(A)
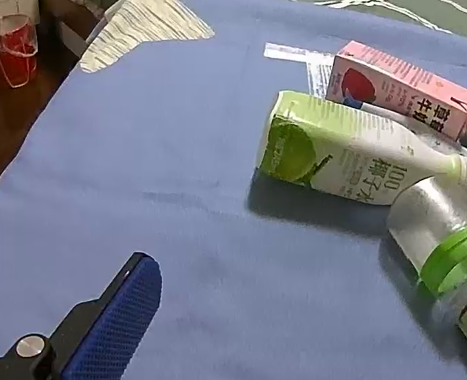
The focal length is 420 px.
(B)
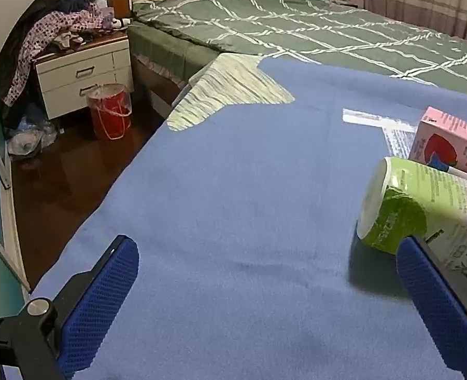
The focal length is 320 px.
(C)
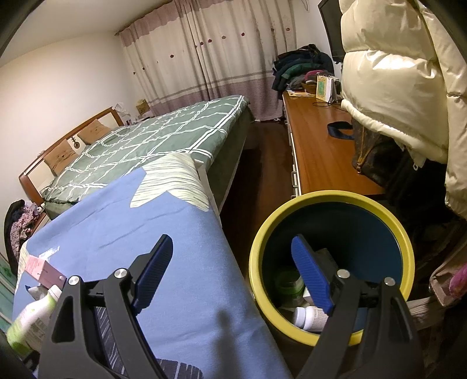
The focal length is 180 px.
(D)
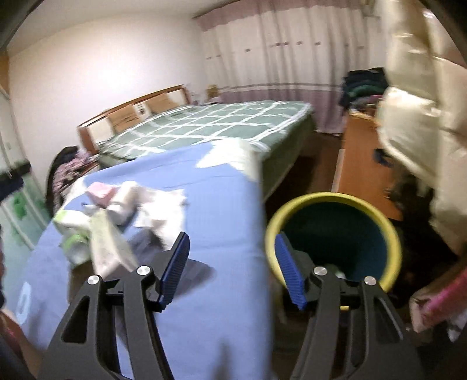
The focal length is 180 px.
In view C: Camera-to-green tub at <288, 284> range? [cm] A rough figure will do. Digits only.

28

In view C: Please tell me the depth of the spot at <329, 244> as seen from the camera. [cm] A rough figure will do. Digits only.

30

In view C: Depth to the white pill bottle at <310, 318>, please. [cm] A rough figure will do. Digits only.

21

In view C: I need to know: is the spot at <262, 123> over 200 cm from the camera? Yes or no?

yes

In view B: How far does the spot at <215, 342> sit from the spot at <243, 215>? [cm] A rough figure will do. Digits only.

10

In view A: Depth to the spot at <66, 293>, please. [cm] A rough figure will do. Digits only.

23

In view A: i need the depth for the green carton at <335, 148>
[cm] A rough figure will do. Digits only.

25

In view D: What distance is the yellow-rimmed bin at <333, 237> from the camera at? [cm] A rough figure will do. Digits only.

35

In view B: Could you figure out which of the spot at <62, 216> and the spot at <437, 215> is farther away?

spot at <62, 216>

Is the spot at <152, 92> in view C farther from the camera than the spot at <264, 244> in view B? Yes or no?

yes

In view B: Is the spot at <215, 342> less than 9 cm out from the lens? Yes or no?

no

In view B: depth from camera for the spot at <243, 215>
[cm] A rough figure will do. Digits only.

23

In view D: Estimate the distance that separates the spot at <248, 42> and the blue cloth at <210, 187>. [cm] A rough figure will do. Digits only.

321

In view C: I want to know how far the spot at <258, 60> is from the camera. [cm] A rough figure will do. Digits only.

210

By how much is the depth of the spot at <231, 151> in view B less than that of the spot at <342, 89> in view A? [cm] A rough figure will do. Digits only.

5

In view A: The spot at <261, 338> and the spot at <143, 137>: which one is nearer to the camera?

spot at <261, 338>

